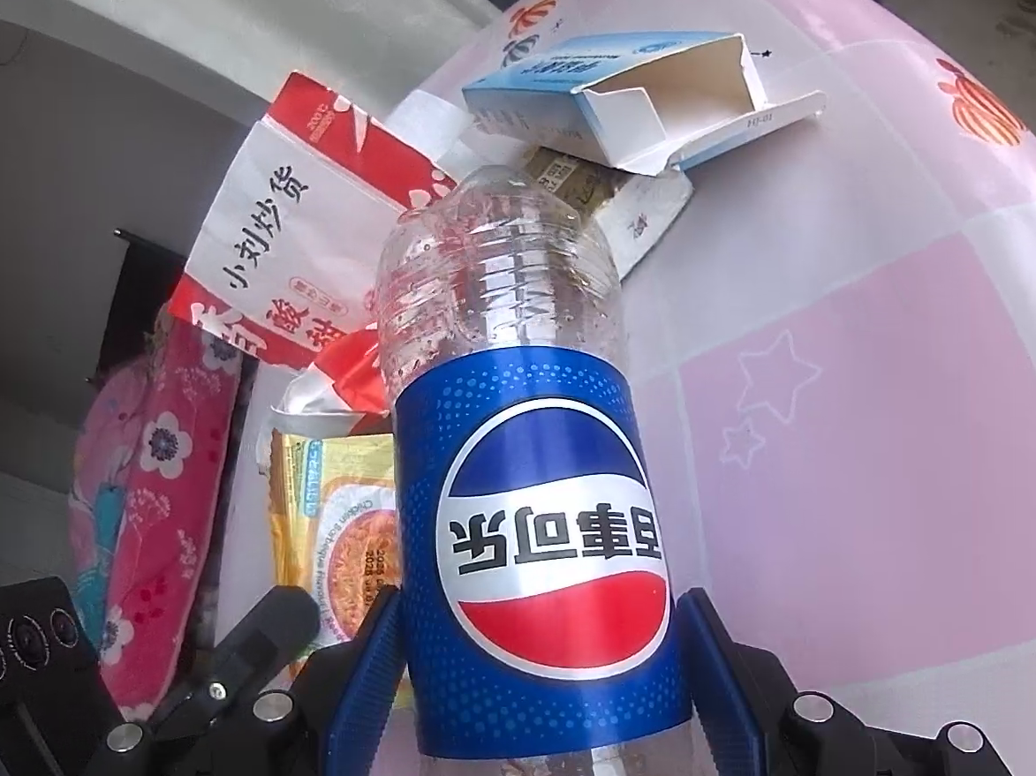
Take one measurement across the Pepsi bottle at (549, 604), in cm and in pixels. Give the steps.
Physical span: about 5.3 cm
Opposite edges: (403, 626), (668, 588)
Span in pixels = sqrt((668 - 403)^2 + (626 - 588)^2) = 268 px
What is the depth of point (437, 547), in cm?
10.1
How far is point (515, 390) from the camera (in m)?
0.10
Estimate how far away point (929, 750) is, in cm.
6.4
